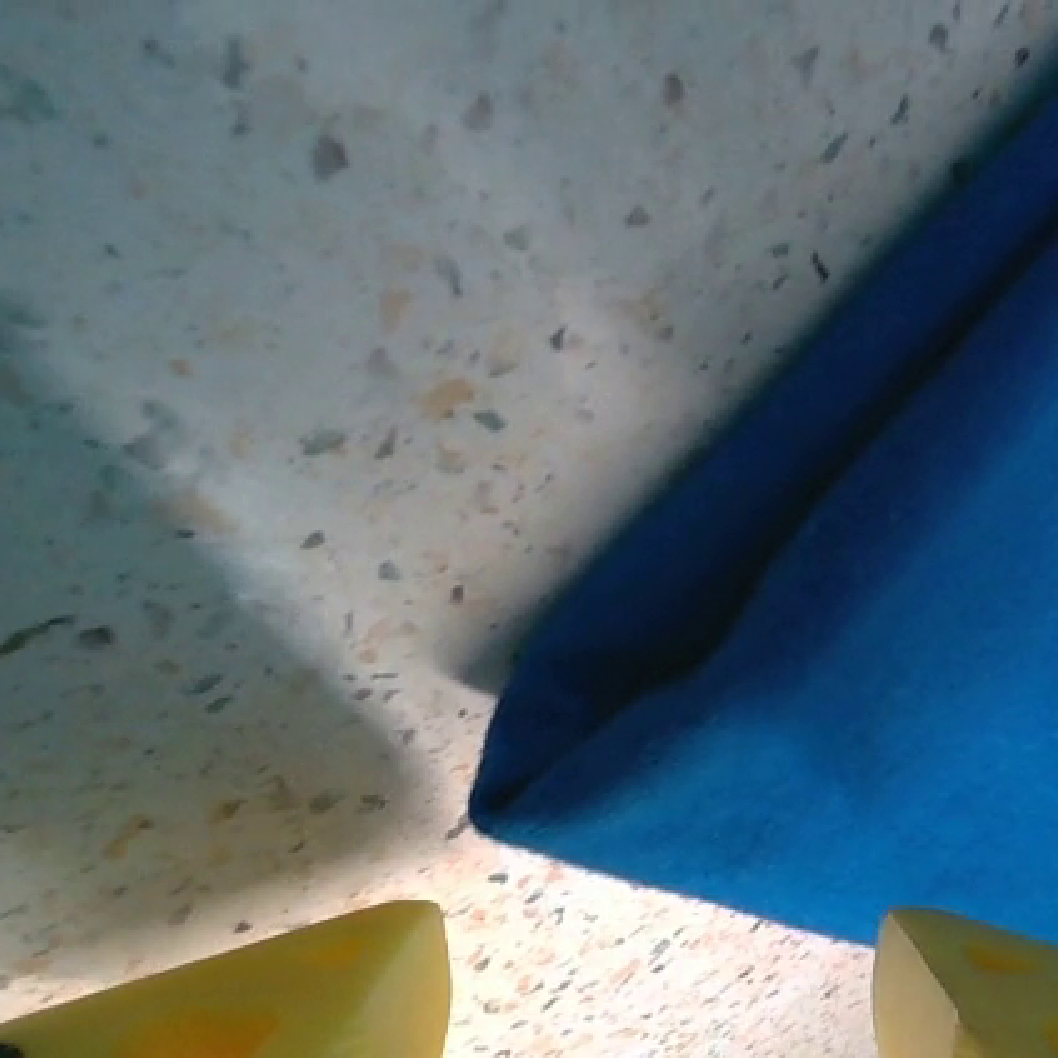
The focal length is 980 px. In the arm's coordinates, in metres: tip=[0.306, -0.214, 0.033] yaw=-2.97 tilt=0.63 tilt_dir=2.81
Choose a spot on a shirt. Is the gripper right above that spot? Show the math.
Shirt: at (1051, 498)
Spot straight below the gripper: (604, 871)
Gap right in the image ≈ 0.057 m
Gap up in the image ≈ 0.025 m
Image right, in the arm's axes = (cos(yaw), sin(yaw)) = (cos(-2.97), sin(-2.97)) = (-0.985, -0.171)
Image up, in the arm's axes = (-sin(yaw), cos(yaw)) = (0.171, -0.985)
Move = gap right * image right + gap up * image up = 0.057 * (-0.985, -0.171) + 0.025 * (0.171, -0.985) = (-0.052, -0.034) m
New position = tip + move = (0.306, -0.214) + (-0.052, -0.034) = (0.254, -0.248) m
Length of the move = sqrt((-0.052)^2 + (-0.034)^2) = 0.062 m
Lined up (within 0.02 m)? 0.062 >= 0.02, so no
